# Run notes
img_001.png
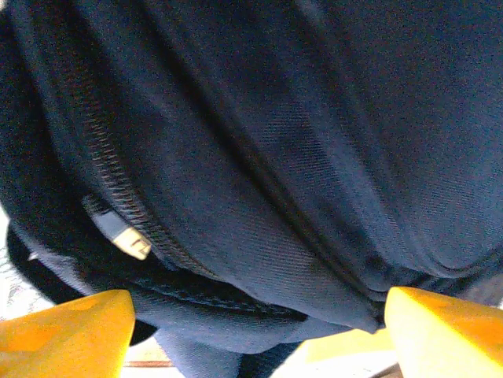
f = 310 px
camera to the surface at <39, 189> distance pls approx. 4.2 inches
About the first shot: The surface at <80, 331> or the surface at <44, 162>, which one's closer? the surface at <80, 331>
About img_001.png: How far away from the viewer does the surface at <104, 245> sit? approx. 4.7 inches
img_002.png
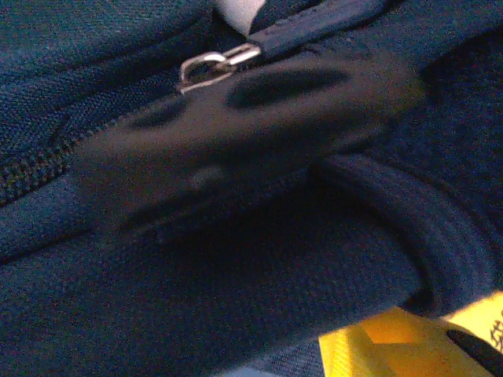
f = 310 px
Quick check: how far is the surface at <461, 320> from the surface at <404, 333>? approx. 6.9 inches
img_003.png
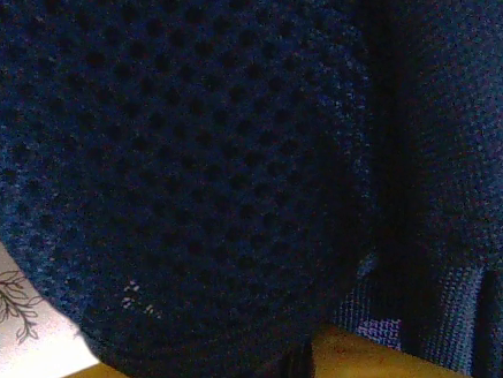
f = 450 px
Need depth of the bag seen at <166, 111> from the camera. approx. 2.5 inches
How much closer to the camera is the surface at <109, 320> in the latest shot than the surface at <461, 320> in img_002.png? 4.9 inches
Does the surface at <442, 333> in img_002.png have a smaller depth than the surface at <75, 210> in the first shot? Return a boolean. true
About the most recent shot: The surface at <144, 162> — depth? approx. 2.5 inches
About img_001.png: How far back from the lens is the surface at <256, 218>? approx. 4.4 inches
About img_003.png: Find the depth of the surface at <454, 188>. approx. 2.9 inches
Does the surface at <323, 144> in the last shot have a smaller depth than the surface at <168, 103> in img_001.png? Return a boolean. true
